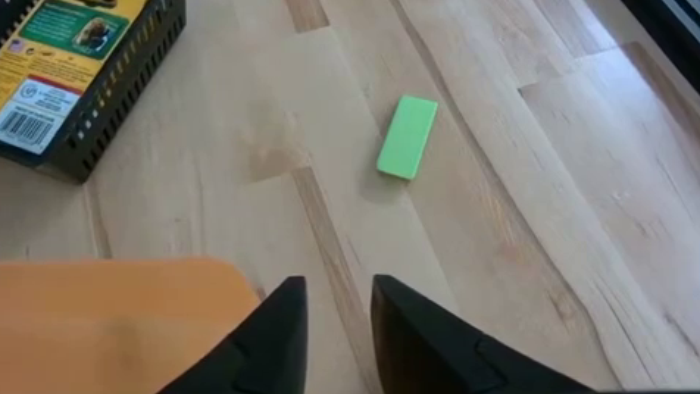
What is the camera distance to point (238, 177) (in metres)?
0.265

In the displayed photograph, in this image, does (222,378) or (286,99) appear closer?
(222,378)

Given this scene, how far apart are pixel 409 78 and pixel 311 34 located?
71 mm

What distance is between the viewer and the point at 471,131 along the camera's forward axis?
285 millimetres

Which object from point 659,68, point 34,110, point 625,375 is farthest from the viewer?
point 659,68

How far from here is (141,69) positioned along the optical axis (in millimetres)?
270

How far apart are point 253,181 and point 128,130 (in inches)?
3.31

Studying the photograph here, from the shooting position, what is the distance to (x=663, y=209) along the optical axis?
0.267 meters

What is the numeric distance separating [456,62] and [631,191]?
0.122 metres

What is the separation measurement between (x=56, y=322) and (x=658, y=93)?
35.5 cm

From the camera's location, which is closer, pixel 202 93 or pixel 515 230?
pixel 515 230

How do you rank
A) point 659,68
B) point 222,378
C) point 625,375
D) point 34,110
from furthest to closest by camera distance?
1. point 659,68
2. point 34,110
3. point 625,375
4. point 222,378

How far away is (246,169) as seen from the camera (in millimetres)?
267

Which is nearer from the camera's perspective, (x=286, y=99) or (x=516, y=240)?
(x=516, y=240)

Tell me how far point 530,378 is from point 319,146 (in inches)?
8.70

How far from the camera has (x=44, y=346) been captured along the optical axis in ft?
0.712

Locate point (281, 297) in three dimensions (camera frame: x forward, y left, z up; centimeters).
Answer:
(9.3, 1.3, -2.0)

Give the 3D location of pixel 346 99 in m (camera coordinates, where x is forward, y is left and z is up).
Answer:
(0.292, 0.003, 0.058)

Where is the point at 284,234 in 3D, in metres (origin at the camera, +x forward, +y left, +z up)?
(0.250, 0.035, -0.020)

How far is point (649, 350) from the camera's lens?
0.233m

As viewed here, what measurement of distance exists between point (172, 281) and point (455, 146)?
170 mm

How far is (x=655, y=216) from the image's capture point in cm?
26.5

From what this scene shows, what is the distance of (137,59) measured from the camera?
26.3 centimetres
